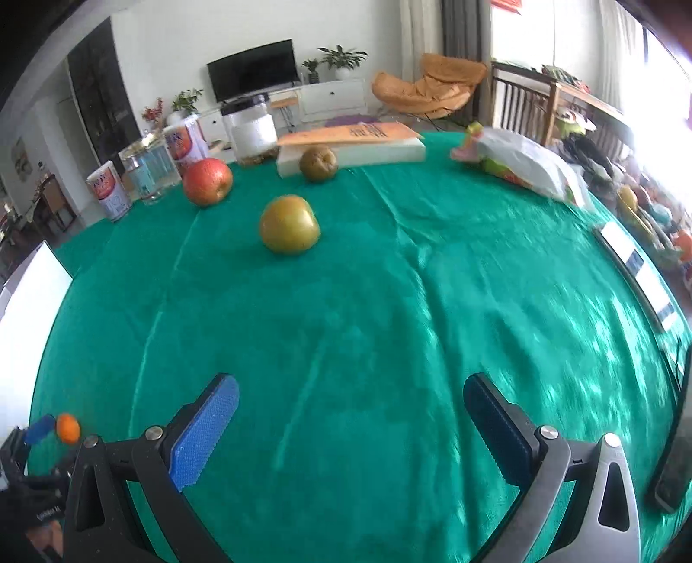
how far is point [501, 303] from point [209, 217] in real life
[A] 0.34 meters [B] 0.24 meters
A
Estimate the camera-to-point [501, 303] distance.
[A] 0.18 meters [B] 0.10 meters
A
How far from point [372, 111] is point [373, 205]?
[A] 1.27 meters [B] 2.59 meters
B
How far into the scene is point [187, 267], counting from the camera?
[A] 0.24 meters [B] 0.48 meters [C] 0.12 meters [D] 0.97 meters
A
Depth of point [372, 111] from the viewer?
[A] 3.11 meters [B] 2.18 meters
B
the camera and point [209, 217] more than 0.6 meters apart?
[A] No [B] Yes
A
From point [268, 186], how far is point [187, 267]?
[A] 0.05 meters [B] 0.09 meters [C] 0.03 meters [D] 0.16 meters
D
